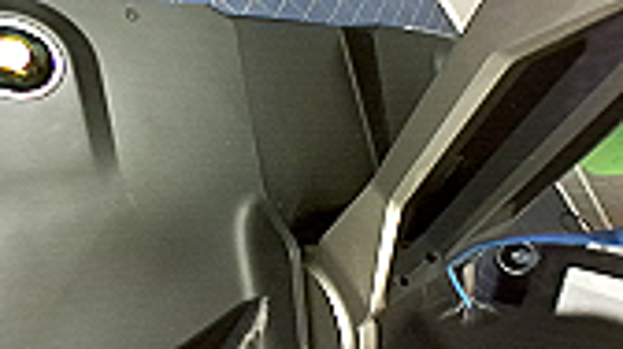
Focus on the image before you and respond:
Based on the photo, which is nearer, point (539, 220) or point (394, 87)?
point (394, 87)

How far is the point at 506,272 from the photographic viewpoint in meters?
1.253

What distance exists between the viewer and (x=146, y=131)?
273 millimetres

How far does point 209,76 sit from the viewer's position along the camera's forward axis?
304 millimetres

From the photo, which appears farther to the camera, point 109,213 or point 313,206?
point 313,206

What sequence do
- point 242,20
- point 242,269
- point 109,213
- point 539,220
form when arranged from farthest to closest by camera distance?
1. point 539,220
2. point 242,20
3. point 242,269
4. point 109,213

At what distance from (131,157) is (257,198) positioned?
0.372 ft

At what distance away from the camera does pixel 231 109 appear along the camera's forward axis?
314 mm

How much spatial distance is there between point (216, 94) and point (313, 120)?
13.5cm

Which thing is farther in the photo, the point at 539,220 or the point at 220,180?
the point at 539,220

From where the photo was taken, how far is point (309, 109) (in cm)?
40.5

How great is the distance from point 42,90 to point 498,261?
140.6cm

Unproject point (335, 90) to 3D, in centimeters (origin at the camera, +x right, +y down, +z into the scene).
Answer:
(3.7, -12.0, 43.2)

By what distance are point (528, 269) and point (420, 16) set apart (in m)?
0.933

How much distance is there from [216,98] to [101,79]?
0.091m

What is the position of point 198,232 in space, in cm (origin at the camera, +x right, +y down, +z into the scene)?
(-9.5, 4.3, 29.2)

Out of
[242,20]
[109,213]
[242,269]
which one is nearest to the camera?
[109,213]

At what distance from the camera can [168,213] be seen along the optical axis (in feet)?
0.919

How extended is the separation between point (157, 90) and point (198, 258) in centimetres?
14.7

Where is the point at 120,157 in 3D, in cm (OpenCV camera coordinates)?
(-14.7, -2.0, 26.2)

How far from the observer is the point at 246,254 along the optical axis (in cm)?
31.1

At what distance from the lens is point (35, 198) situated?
9.12 inches

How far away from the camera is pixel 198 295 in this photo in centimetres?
29.1
